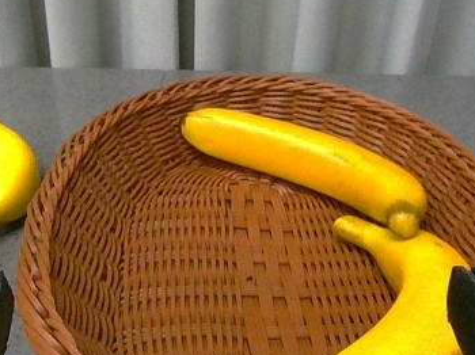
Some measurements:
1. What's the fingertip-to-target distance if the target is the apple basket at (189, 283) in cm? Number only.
21.5
